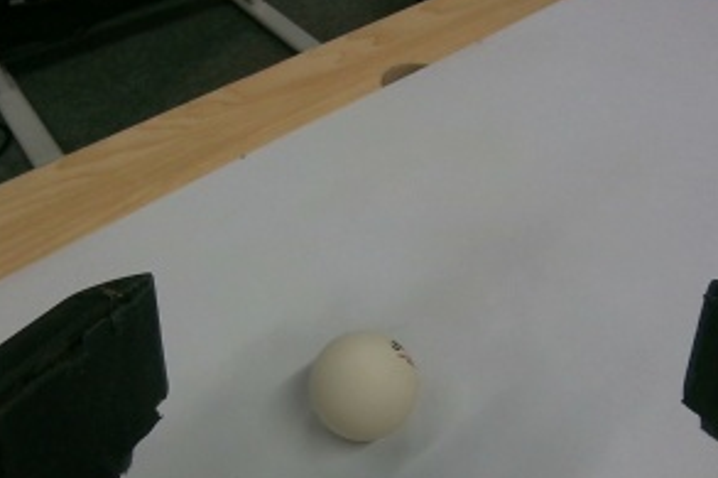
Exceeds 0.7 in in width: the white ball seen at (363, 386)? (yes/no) Yes.
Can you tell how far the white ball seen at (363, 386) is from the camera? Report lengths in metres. 0.179
